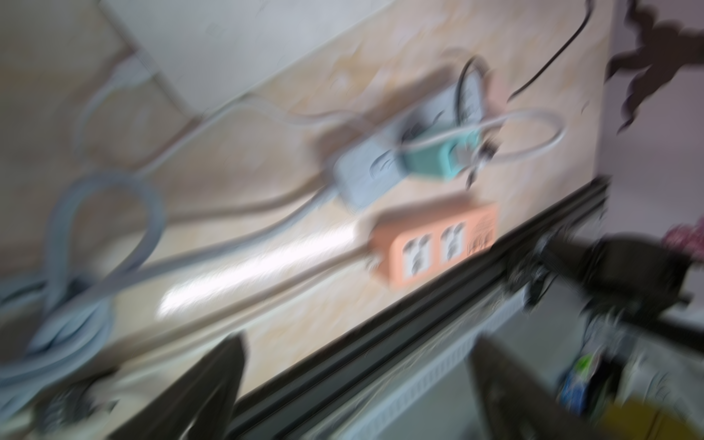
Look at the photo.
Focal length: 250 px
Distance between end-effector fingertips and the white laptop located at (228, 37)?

0.166 m

